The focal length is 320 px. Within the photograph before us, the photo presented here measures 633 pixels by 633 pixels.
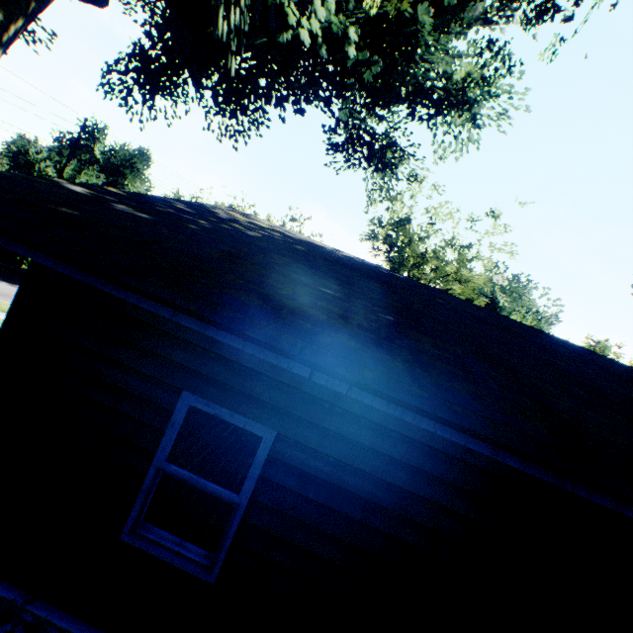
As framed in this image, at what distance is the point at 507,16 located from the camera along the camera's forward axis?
58.4ft

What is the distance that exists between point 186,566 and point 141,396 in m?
1.72

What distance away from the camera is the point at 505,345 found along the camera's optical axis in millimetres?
4484

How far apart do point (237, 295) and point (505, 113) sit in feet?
89.7

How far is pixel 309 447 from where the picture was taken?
3.12 m

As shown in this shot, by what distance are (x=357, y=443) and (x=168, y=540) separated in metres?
2.26

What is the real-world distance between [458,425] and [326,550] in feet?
7.21

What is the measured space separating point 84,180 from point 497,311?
86.3 metres

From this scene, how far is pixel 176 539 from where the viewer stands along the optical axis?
3.38 meters

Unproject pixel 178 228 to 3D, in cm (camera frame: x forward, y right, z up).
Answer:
(380, -166, 105)

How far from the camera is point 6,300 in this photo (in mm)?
15586

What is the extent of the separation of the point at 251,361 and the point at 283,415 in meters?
0.63

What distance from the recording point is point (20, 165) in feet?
185

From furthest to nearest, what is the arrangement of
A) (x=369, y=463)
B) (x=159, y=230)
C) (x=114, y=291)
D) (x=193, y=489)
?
(x=193, y=489), (x=159, y=230), (x=369, y=463), (x=114, y=291)

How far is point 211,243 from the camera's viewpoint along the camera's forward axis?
3699mm

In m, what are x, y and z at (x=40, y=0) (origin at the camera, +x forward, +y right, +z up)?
(8.61, -7.52, 8.60)

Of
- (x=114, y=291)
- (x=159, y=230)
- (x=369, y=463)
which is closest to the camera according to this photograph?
(x=114, y=291)

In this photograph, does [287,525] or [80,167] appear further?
[80,167]

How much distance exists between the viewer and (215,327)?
199cm

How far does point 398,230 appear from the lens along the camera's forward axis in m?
26.4

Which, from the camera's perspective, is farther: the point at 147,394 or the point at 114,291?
the point at 147,394

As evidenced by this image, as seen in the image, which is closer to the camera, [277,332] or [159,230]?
[277,332]

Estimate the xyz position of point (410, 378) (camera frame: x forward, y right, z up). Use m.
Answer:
(2.14, 0.64, -0.42)
